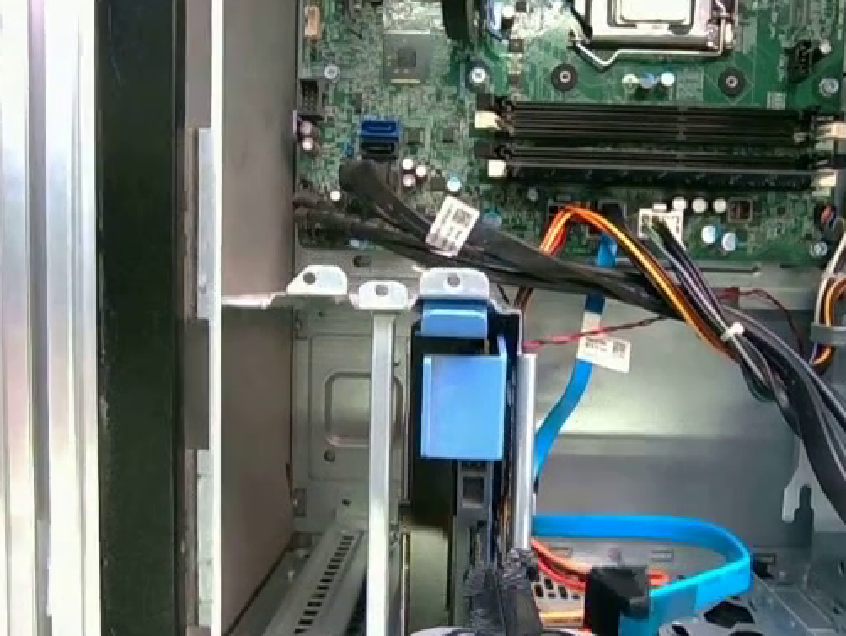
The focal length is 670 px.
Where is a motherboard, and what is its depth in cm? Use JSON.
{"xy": [637, 71], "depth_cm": 29.8}
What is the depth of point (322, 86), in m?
0.294
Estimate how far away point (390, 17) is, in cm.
29.9
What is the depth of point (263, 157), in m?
0.264
